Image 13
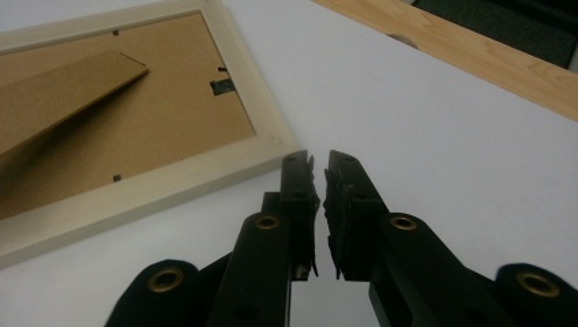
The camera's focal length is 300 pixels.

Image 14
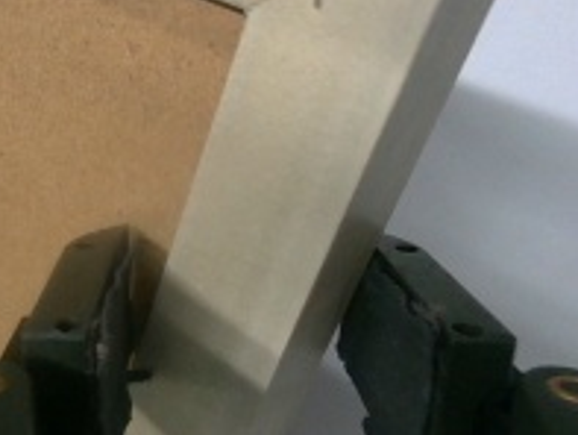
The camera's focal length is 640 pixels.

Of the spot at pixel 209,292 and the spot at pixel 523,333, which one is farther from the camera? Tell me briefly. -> Probably the spot at pixel 523,333.
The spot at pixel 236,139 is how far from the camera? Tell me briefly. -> About 0.104 m from the camera.
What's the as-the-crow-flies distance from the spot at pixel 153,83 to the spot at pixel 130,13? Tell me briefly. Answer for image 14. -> Just about 0.014 m.
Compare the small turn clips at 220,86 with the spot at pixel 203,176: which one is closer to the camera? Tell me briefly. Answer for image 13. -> That's the spot at pixel 203,176.
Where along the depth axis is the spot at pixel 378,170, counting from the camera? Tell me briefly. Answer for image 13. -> 0.228 m or so.
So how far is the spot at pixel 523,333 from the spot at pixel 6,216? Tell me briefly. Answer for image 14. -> Around 0.133 m, point to point.
